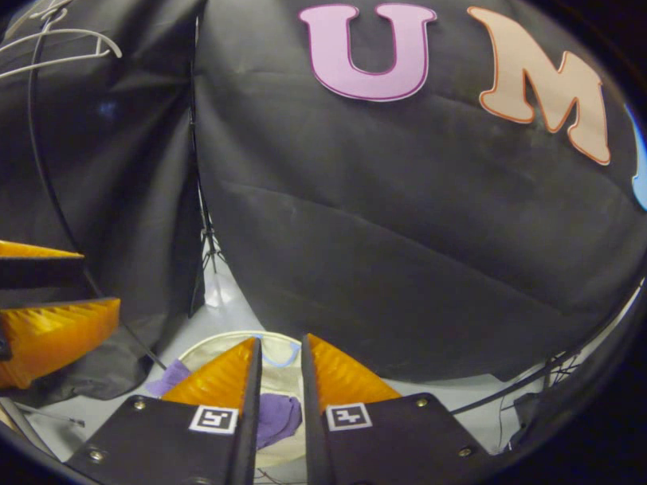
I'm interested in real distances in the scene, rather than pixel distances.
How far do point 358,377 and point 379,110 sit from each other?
0.510 meters

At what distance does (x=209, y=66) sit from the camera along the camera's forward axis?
1.569 feet

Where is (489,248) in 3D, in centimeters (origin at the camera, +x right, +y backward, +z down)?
(38.3, -49.1, 1.7)

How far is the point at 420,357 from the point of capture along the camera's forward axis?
730 mm

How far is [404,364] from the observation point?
77.4 cm

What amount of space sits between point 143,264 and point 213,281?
1.223ft

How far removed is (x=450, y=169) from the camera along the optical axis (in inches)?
17.73

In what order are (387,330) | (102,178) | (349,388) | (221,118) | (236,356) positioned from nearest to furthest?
1. (349,388)
2. (236,356)
3. (102,178)
4. (221,118)
5. (387,330)

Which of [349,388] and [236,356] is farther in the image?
[236,356]

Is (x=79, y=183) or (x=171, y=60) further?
(x=171, y=60)

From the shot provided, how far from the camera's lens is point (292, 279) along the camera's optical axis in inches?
29.61

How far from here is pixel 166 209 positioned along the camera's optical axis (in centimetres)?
61.4

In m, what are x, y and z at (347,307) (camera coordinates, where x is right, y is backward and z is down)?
(0.076, -0.727, 0.214)

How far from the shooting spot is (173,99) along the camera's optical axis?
48.9 centimetres

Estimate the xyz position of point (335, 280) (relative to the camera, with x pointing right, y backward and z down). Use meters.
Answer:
(0.036, -0.693, 0.119)

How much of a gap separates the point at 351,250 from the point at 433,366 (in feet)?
1.909

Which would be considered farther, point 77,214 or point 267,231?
point 267,231

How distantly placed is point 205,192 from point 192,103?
320mm

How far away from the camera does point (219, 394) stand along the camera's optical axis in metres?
0.079

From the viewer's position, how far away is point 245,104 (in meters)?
0.518

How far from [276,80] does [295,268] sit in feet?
1.869

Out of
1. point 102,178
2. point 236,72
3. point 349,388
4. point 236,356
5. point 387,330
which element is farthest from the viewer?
point 387,330

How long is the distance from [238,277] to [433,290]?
2.069ft
